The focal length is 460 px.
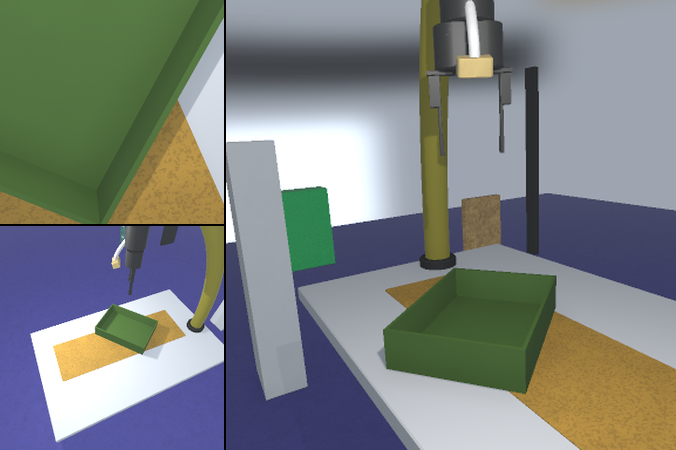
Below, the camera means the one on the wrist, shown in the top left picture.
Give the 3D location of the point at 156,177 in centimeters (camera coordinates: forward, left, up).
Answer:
(43.4, -4.1, -6.1)

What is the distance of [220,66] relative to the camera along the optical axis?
0.403 m

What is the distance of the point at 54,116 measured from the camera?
1.318 ft

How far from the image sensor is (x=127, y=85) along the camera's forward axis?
39.8 centimetres

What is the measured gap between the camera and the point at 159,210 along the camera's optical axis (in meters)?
0.447

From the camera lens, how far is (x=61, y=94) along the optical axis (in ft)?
1.297

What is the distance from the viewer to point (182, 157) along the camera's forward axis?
1.408ft

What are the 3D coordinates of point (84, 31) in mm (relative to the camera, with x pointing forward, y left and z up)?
(378, 23, 67)

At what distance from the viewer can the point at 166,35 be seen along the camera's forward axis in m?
0.385

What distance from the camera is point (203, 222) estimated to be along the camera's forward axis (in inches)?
17.93

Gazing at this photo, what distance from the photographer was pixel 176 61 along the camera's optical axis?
0.367 m
